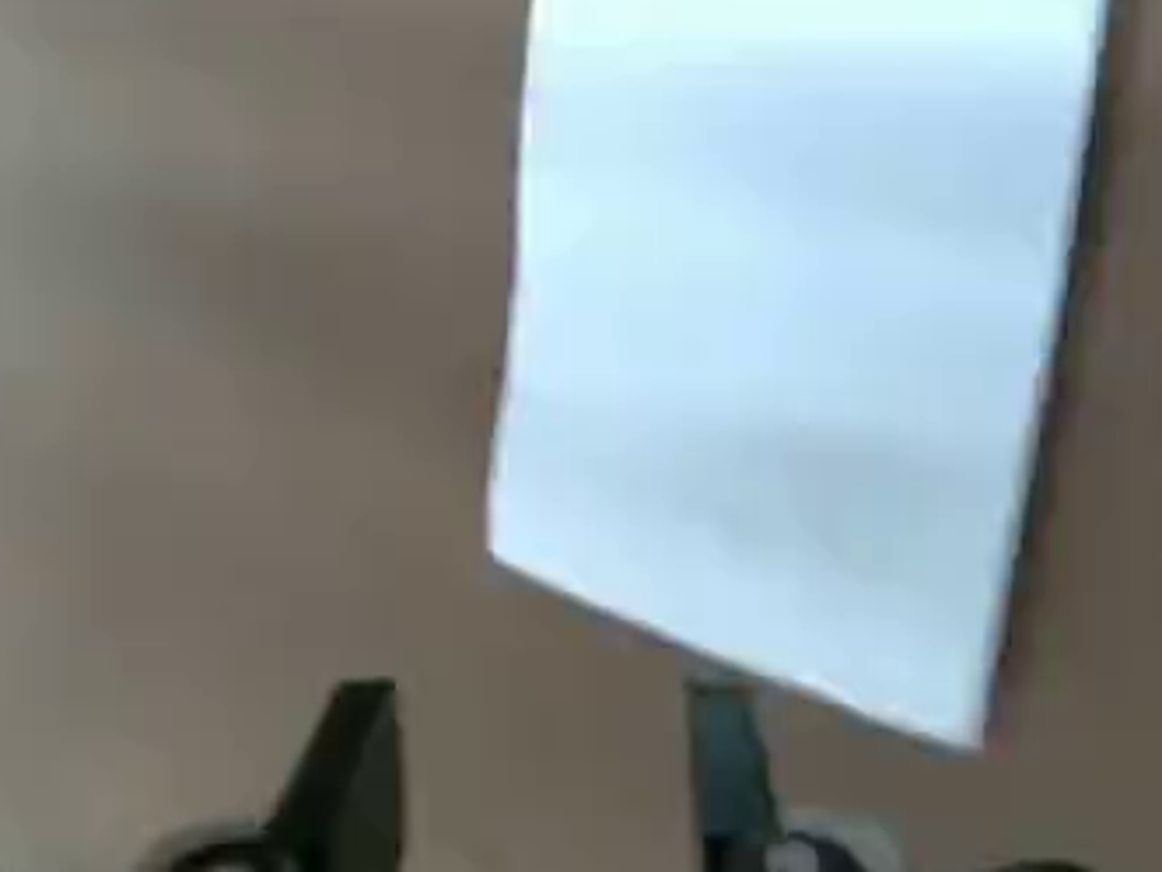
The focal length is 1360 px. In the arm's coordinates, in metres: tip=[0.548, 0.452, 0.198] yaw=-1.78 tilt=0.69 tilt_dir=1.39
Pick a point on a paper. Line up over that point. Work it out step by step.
Paper: at (817, 54)
Spot straight below the gripper: (1136, 410)
Offset right in the image ≈ -0.082 m
Offset up in the image ≈ 0.080 m
Image right, in the arm's axes = (cos(yaw), sin(yaw)) = (cos(-1.78), sin(-1.78)) = (-0.208, -0.978)
Image up, in the arm's axes = (-sin(yaw), cos(yaw)) = (0.978, -0.208)
Move = offset right × image right + offset up × image up = -0.082 × (-0.208, -0.978) + 0.080 × (0.978, -0.208) = (0.095, 0.064) m
New position = tip + move = (0.548, 0.452) + (0.095, 0.064) = (0.643, 0.516) m
Length of the move = √(0.095² + 0.064²) = 0.115 m
Lined up before moving (within 0.02 m)? 0.115 ≥ 0.02, so no
